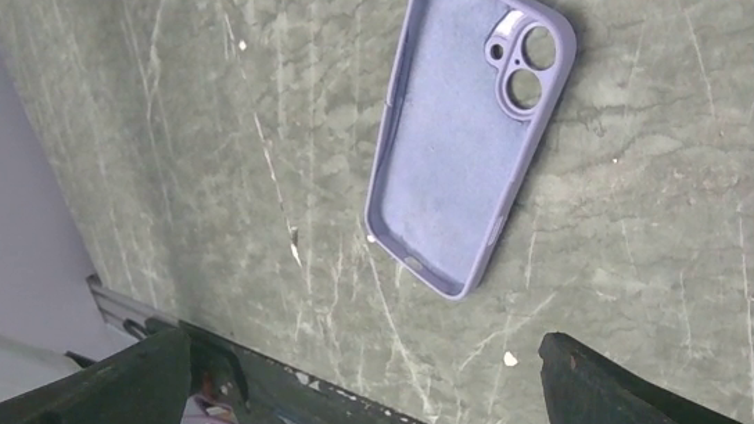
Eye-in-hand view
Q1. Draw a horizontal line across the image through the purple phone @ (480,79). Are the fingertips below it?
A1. yes

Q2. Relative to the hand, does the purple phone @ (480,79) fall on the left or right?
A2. right

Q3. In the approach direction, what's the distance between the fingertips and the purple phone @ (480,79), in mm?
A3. around 142 mm

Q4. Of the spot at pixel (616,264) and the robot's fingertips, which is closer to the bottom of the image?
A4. the robot's fingertips

